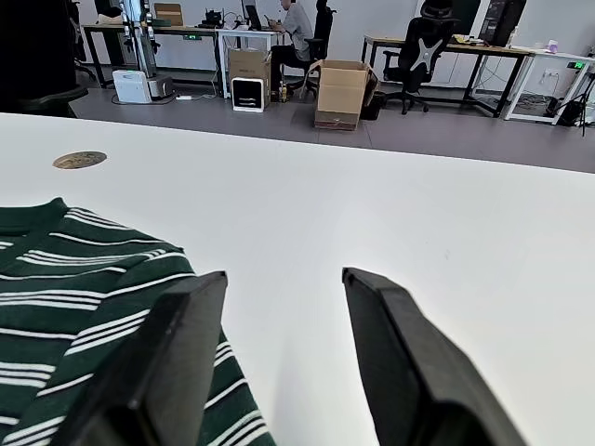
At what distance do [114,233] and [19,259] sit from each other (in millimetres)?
60

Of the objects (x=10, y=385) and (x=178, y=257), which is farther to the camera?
(x=178, y=257)

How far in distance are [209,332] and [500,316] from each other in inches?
7.42

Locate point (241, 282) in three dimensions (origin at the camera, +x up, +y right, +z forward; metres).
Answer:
(-0.026, -0.036, 0.191)

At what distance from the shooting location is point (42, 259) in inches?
7.54

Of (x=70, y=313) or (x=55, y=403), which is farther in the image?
(x=70, y=313)

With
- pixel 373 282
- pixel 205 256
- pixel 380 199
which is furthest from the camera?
pixel 380 199

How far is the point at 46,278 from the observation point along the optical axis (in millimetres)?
175

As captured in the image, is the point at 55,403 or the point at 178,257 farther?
the point at 178,257

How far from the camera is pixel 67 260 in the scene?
0.629 ft

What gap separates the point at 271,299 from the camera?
0.180 metres

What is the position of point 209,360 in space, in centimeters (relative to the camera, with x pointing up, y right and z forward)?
(-3.4, -2.5, 8.3)

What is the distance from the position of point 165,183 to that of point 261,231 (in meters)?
0.128

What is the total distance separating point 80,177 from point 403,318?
347mm

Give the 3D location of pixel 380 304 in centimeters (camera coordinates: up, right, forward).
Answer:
(-1.5, 2.1, 6.9)

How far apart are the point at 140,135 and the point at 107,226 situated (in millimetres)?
210

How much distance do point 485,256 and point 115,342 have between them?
259 mm

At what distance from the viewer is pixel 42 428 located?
107mm

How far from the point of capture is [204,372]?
0.255ft

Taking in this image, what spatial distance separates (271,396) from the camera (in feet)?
0.438

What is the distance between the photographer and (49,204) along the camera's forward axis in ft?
0.795

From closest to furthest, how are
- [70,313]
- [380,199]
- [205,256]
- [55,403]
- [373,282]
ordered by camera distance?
[373,282]
[55,403]
[70,313]
[205,256]
[380,199]

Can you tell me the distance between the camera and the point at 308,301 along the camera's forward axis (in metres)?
0.181
